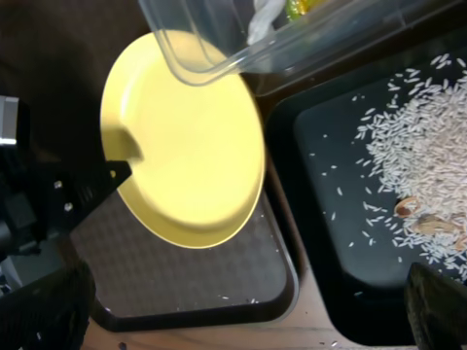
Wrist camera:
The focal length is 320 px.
* **tool tip to the black tray at column 313, row 122:** 17.2 centimeters
